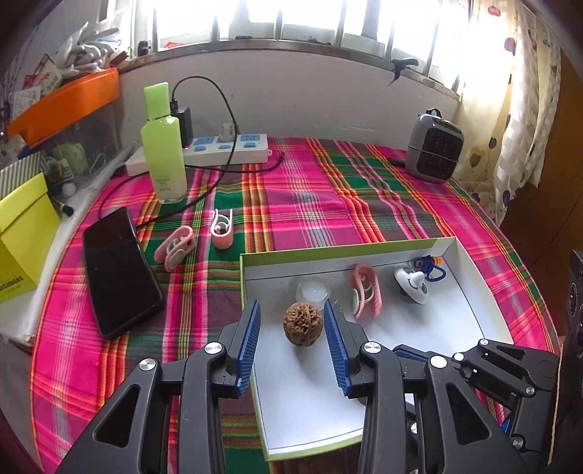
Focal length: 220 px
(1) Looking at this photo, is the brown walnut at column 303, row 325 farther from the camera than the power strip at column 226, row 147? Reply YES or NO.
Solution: NO
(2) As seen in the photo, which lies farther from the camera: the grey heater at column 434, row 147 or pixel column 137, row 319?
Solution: grey heater at column 434, row 147
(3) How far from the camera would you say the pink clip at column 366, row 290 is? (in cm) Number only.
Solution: 18
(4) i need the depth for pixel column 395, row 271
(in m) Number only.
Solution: 0.19
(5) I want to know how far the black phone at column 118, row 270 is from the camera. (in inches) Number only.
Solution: 7
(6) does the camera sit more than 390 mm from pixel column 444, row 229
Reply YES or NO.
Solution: NO
